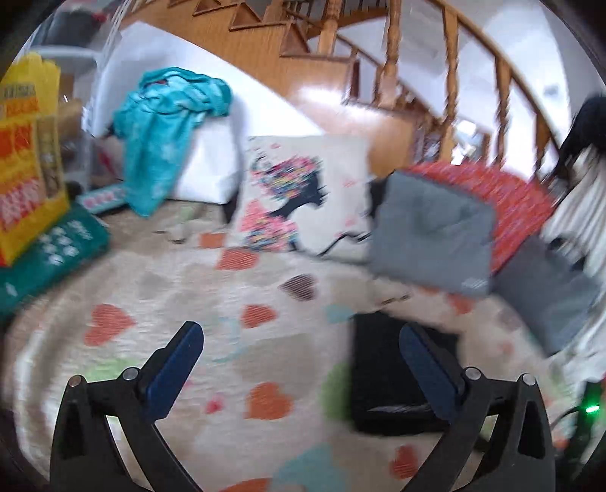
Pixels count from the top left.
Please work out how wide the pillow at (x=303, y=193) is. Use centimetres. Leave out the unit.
33.8
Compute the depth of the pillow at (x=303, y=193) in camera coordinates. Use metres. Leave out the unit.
0.552
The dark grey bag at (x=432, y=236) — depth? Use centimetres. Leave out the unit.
53.6
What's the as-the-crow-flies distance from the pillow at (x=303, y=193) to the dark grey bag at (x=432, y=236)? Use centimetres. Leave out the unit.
34.9
